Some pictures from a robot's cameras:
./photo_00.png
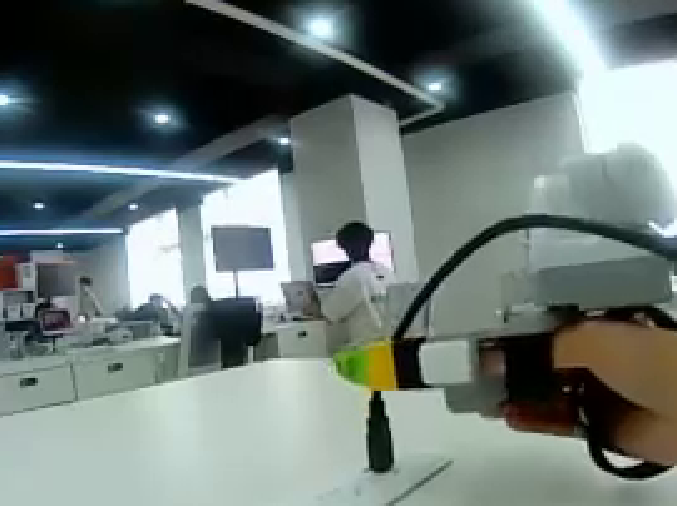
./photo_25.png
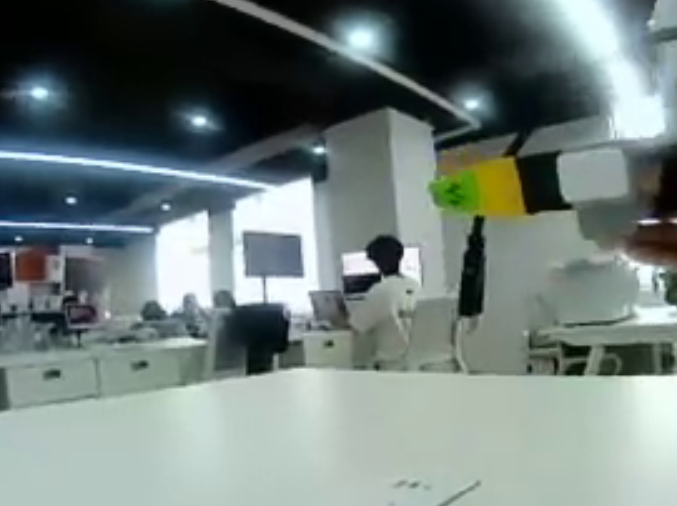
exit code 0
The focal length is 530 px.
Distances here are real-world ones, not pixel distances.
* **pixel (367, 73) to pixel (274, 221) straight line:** 2.63 m
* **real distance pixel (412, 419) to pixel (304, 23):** 3.46 m
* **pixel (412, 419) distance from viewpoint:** 0.54 m
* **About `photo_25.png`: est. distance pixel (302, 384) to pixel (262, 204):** 5.71 m
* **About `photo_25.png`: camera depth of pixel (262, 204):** 6.45 m
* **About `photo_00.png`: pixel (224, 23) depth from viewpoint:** 3.47 m
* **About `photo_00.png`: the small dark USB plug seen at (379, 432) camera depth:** 0.31 m
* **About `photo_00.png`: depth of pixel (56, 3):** 2.76 m
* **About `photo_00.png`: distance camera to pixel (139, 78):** 3.98 m
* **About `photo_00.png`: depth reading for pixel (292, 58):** 4.08 m
